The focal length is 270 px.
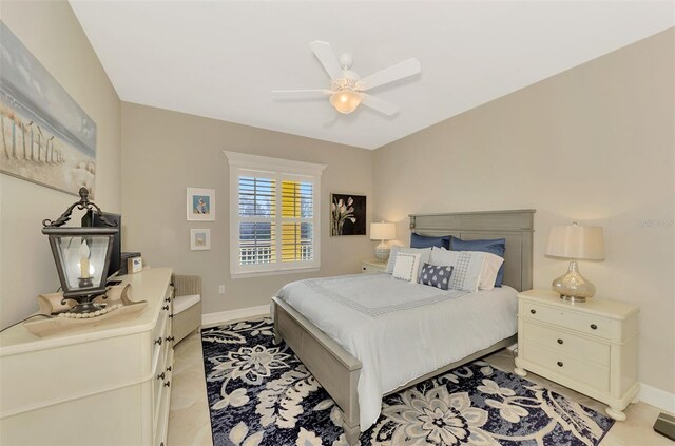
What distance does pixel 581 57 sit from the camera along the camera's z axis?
2326 millimetres

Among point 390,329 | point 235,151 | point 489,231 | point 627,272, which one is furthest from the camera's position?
point 235,151

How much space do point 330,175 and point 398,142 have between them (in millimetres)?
1239

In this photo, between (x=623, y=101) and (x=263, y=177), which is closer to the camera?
(x=623, y=101)

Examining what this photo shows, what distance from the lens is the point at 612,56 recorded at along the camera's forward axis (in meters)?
2.25

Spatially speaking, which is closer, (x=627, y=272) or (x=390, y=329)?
(x=390, y=329)

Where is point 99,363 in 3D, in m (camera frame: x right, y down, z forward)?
(-0.88, 0.52, 1.01)

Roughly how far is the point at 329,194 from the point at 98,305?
3584mm

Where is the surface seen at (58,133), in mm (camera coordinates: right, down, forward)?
(-1615, -519, 1576)

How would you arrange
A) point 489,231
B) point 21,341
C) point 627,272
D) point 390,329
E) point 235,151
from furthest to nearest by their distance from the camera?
point 235,151
point 489,231
point 627,272
point 390,329
point 21,341

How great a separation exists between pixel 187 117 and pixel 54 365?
3299 millimetres

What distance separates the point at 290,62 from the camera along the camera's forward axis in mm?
2348

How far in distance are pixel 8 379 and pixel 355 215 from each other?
427 centimetres

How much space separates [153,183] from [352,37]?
2852 mm

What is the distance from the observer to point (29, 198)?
4.33ft

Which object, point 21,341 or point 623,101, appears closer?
point 21,341

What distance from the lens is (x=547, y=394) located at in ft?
6.99

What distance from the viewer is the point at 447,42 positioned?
2090 millimetres

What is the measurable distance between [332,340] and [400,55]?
2303 mm

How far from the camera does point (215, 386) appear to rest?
2.22 metres

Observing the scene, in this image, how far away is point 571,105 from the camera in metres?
2.50

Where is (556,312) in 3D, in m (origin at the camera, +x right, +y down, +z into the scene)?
(1.75, 0.72, 2.18)

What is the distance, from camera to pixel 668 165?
2004mm
